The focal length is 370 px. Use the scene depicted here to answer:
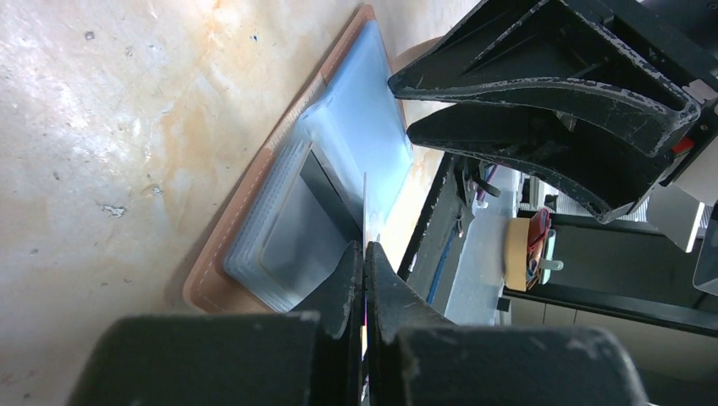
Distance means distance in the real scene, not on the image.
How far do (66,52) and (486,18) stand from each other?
0.168 m

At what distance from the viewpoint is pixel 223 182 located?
11.9 cm

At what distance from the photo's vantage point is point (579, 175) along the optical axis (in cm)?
18.8

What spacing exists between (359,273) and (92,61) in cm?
8.4

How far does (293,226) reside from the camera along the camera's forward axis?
13.2cm

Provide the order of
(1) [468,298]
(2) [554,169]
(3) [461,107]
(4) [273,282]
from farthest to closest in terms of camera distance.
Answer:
(1) [468,298]
(3) [461,107]
(2) [554,169]
(4) [273,282]

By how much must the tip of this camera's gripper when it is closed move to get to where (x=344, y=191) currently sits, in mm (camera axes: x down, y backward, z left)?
(-25, -16, 9)

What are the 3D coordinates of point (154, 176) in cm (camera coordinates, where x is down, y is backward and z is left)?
(-0.7, -9.8, 5.7)

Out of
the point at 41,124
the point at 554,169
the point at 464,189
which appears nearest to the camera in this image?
the point at 41,124

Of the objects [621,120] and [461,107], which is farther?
[461,107]

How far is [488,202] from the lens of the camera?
0.561m

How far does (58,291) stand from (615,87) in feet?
0.577

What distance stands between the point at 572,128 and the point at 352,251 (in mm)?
147

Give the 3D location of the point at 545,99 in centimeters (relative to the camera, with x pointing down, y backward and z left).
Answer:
(-4.3, -15.1, -7.5)

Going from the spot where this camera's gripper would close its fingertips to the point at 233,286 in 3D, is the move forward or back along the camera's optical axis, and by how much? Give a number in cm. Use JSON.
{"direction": "back", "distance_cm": 3.2}

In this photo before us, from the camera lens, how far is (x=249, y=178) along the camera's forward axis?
0.411ft

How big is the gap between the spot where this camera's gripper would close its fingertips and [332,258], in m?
0.018

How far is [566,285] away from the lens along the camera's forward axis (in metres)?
4.344

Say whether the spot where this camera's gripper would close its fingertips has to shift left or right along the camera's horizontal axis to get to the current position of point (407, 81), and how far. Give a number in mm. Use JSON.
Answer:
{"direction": "right", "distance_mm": 21}

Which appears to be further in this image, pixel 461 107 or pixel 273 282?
pixel 461 107

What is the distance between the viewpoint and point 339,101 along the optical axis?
155 millimetres

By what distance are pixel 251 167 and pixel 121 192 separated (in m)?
0.044

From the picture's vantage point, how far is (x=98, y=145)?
0.279 ft

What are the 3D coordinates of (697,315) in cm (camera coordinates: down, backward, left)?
(117.1, -375.3, -344.7)

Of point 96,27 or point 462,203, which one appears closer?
point 96,27

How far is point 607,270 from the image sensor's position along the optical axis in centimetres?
424.8

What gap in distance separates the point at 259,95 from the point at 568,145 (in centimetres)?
16.2
